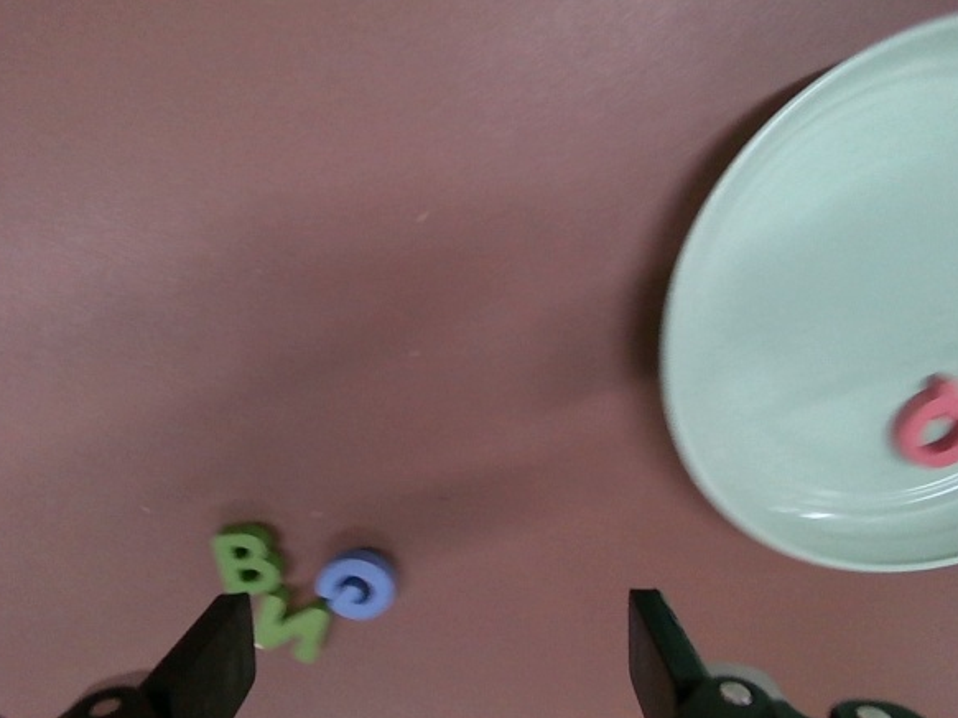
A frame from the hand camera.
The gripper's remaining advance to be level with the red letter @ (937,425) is 9.0 cm.
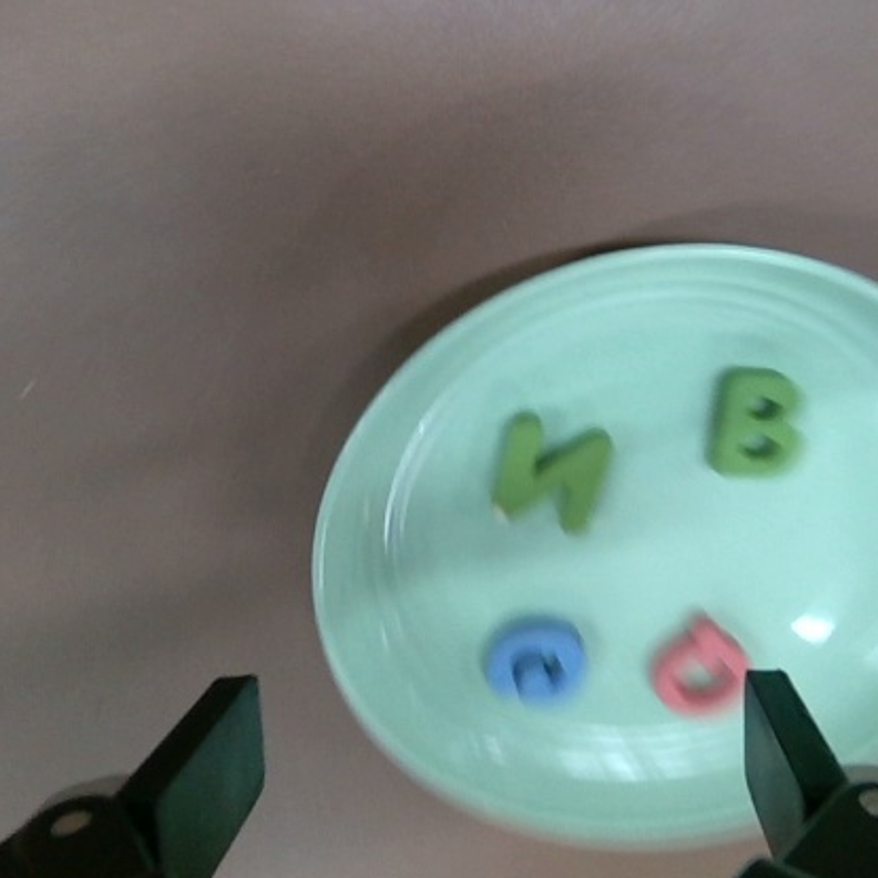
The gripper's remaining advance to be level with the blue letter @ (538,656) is 9.2 cm.
